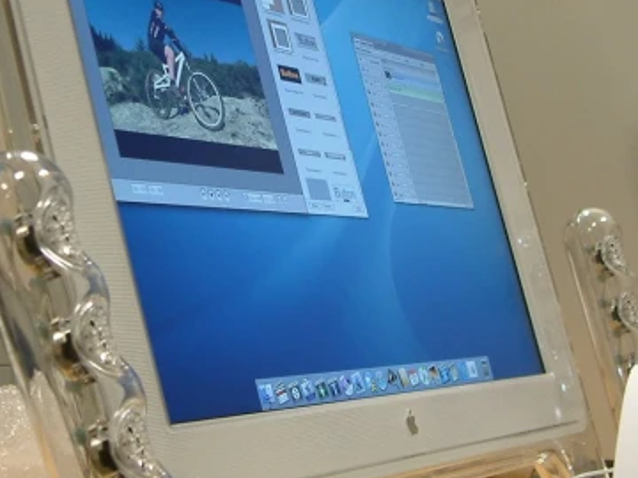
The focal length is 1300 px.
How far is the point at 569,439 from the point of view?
3.53 feet

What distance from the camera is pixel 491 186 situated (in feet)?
3.54

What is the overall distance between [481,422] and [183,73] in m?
0.35

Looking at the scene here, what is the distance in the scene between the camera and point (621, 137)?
1.34 meters

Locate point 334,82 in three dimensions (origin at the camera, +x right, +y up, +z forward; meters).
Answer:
(0.01, 0.11, 0.88)

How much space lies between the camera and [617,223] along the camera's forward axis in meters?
1.32

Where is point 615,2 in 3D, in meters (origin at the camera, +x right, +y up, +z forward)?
(0.30, 0.24, 1.35)

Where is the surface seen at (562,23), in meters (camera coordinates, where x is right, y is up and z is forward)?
(0.26, 0.23, 1.38)

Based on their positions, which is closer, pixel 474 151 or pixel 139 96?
pixel 139 96

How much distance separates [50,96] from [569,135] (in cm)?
83

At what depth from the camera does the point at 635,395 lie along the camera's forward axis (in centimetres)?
59

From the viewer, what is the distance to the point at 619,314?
1.17 metres

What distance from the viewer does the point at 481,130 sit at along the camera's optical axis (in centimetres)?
109

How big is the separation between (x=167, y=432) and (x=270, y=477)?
0.27ft

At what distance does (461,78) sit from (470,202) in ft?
0.38

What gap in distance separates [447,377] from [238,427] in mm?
266

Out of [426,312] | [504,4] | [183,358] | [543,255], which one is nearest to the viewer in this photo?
[183,358]

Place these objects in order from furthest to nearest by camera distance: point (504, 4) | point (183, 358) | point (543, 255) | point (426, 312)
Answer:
point (504, 4) → point (543, 255) → point (426, 312) → point (183, 358)

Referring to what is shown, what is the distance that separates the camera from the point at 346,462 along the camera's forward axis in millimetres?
766

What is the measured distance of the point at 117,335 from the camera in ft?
2.10

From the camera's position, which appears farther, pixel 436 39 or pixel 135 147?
pixel 436 39

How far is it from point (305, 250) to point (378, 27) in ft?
0.80
